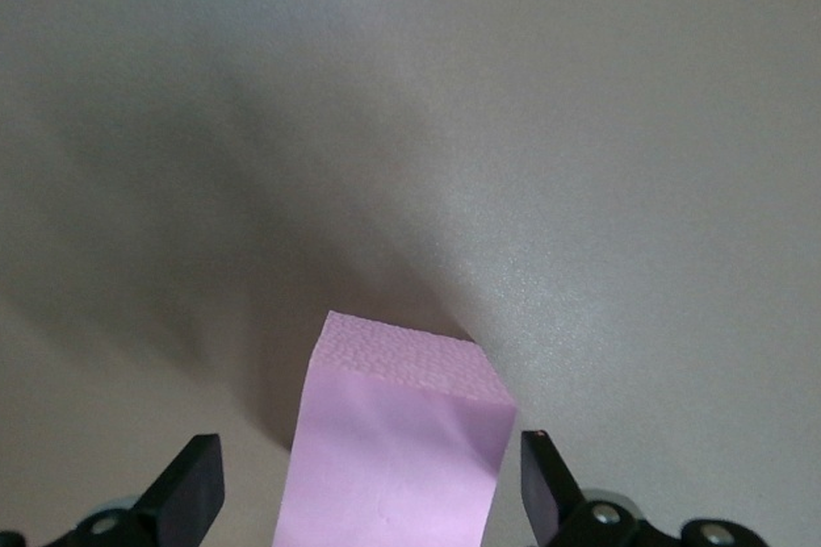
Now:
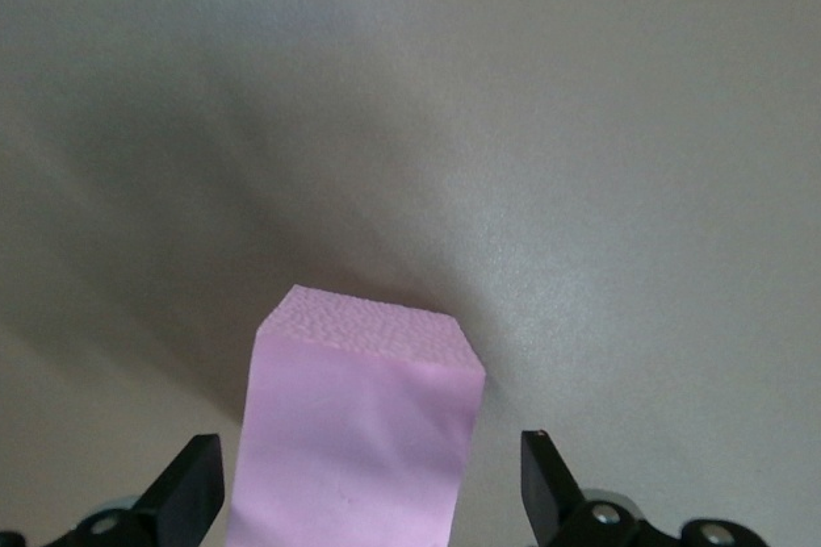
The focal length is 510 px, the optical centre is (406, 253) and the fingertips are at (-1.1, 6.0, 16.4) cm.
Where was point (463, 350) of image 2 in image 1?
[493, 381]
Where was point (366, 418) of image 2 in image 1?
[406, 443]
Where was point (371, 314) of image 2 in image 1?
[404, 343]
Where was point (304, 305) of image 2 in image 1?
[343, 334]
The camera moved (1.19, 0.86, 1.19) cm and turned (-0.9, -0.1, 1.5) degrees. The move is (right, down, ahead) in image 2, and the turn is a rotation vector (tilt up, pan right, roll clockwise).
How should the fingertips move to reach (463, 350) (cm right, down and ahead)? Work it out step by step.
Match in image 1: (493, 381)
Lens distortion: small
Without the rotation = (493, 381) rotated by (0.9, 0.1, -1.5) degrees = (497, 370)
Shift in x = 497 - 463 = 34 px
Pixels from centre = 497 - 406 = 91 px
Depth = (focal length × move right - pixels from centre × move ahead) / shift = (510 × 1.19 - 91 × 1.19) / 34 = (606.9 - 108.29) / 34 = 498.61 / 34 = 14.7 cm
Right of the camera = (x - centre x) × depth / focal length = (463 - 406) × 14.7 / 510 = 1.6 cm
Down from the camera = (y - centre y) × depth / focal length = (350 - 253) × 14.7 / 510 = 2.8 cm
From the fingertips = (right, down, depth) - fingertips = (1.6, 2.8, 14.7) - (-1.1, 6.0, 16.4) = (2.7, -3.2, -1.7) cm
Is that point where the fingertips would close? no
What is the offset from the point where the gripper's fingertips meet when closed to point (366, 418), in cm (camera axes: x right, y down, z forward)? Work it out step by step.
Match in image 1: (406, 443)
Lens distortion: small
Without the rotation = (406, 443) rotated by (0.9, 0.1, -1.5) degrees = (412, 434)
Shift in x = 412 - 366 = 46 px
Pixels from centre = 412 - 406 = 6 px
Depth = (focal length × move right - pixels from centre × move ahead) / shift = (510 × 1.19 - 6 × 1.19) / 46 = (606.9 - 7.14) / 46 = 599.76 / 46 = 13.0 cm
Right of the camera = (x - centre x) × depth / focal length = (366 - 406) × 13.0 / 510 = -1.0 cm
Down from the camera = (y - centre y) × depth / focal length = (418 - 253) × 13.0 / 510 = 4.2 cm
From the fingertips = (right, down, depth) - fingertips = (-1.0, 4.2, 13.0) - (-1.1, 6.0, 16.4) = (0.1, -1.8, -3.4) cm
Is that point where the fingertips would close? no
